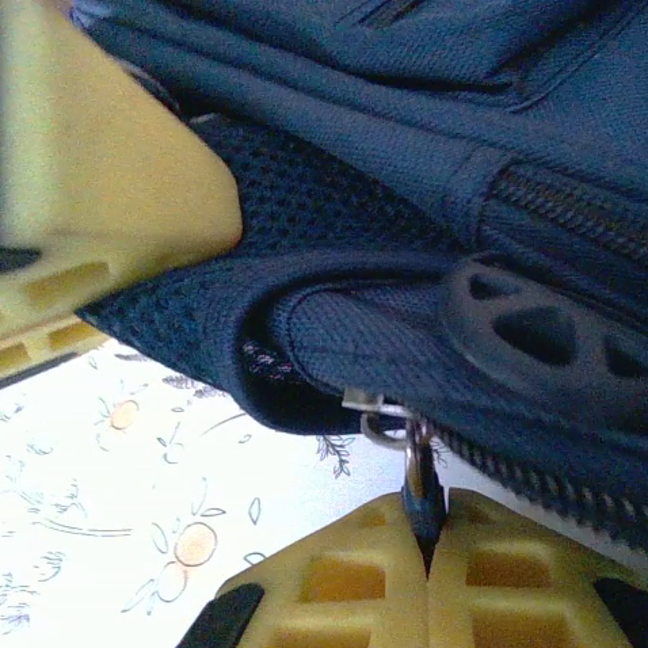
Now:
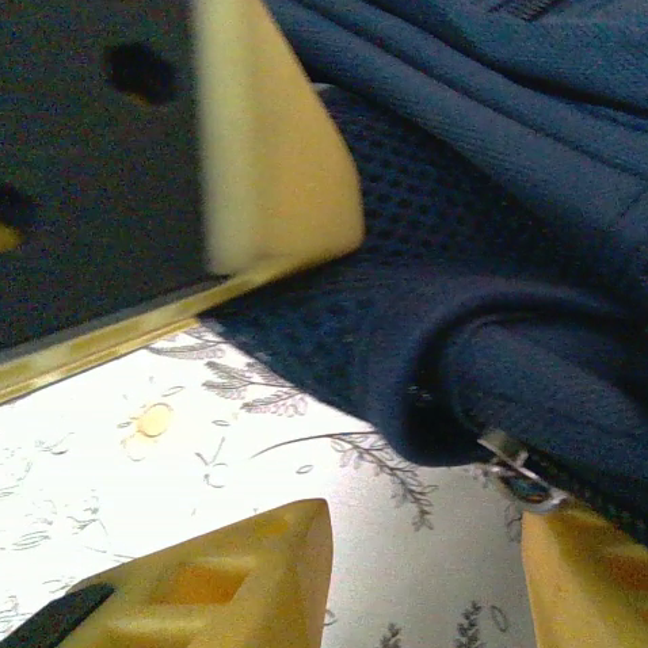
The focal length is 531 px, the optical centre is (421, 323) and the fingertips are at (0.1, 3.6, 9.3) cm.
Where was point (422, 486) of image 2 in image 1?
[341, 439]
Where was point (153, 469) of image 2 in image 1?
[121, 455]
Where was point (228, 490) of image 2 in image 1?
[183, 464]
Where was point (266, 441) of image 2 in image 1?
[214, 419]
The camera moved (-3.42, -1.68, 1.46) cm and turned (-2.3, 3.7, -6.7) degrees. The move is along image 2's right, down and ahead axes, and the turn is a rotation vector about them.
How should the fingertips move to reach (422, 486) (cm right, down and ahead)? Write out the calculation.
In image 1: (341, 439)
Lens distortion: small
Corrected for the turn = (341, 439) rotated by (2.3, -3.7, 6.7) degrees = (294, 406)
Disparity in x = 294 - 422 = -128 px
Pixels from centre = 294 - 421 = -127 px
Depth = (focal length * move right - pixels from centre * move ahead) / disparity = (531 * (-3.42) - (-127) * 1.46) / (-128) = (-1816.02 - (-185.42)) / (-128) = -1630.6 / (-128) = 12.7 cm
Right of the camera = (x - centre x) * depth / focal length = (422 - 421) * 12.7 / 531 = 0.0 cm
Down from the camera = (y - centre y) * depth / focal length = (486 - 323) * 12.7 / 531 = 3.9 cm
Offset = (right, down, depth) - fingertips = (0.0, 3.9, 12.7) - (0.1, 3.6, 9.3) = (-0.1, 0.3, 3.4) cm
Between the fingers? no
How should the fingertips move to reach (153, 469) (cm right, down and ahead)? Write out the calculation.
In image 1: (121, 455)
Lens distortion: small
Corrected for the turn = (121, 455) rotated by (2.3, -3.7, 6.7) degrees = (64, 399)
Disparity in x = 64 - 153 = -89 px
Pixels from centre = 64 - 421 = -357 px
Depth = (focal length * move right - pixels from centre * move ahead) / disparity = (531 * (-3.42) - (-357) * 1.46) / (-89) = (-1816.02 - (-521.22)) / (-89) = -1294.8 / (-89) = 14.5 cm
Right of the camera = (x - centre x) * depth / focal length = (153 - 421) * 14.5 / 531 = -7.3 cm
Down from the camera = (y - centre y) * depth / focal length = (469 - 323) * 14.5 / 531 = 4.0 cm
Offset = (right, down, depth) - fingertips = (-7.3, 4.0, 14.5) - (0.1, 3.6, 9.3) = (-7.4, 0.4, 5.2) cm
Between the fingers? no
